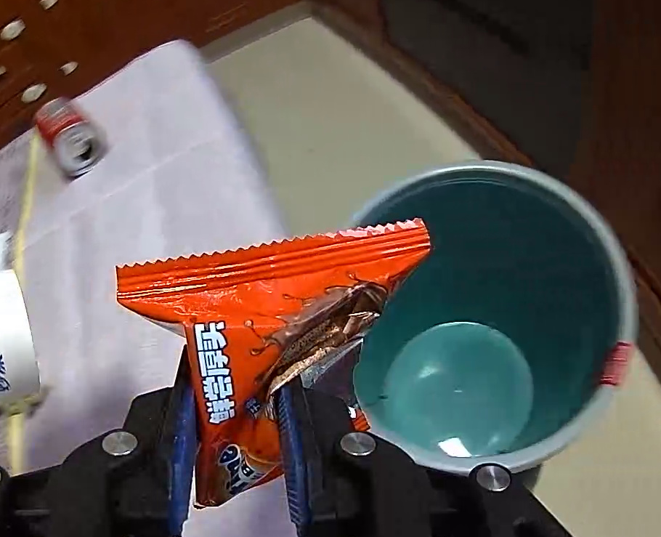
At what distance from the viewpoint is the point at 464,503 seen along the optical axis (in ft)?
0.240

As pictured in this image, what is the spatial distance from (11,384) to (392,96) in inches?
43.30

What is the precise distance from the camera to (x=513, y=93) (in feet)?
2.210

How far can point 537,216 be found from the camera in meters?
0.346

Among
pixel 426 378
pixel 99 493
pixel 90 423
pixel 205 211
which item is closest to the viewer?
pixel 99 493

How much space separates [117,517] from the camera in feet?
0.200

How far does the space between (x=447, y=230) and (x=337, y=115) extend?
30.43 inches

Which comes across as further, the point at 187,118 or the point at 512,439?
the point at 512,439

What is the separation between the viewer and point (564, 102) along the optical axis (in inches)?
21.93

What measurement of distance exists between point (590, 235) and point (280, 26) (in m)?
1.390

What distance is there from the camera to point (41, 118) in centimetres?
37.5

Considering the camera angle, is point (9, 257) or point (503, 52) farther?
point (503, 52)

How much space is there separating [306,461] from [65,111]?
0.430 m

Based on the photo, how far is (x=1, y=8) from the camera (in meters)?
0.871

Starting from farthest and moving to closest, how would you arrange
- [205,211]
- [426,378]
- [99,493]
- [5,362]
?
[426,378], [205,211], [5,362], [99,493]

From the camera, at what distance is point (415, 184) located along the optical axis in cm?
35.8

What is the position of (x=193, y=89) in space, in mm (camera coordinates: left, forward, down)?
(133, 409, -181)

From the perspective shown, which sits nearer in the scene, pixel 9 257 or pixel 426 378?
pixel 9 257

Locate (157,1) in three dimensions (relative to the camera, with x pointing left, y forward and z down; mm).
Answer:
(495, 1115, -823)

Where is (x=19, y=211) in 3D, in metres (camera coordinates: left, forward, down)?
(0.324, 0.383, -0.059)

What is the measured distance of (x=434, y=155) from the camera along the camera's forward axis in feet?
3.091

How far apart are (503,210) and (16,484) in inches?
14.90

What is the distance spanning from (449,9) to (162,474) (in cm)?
83.1
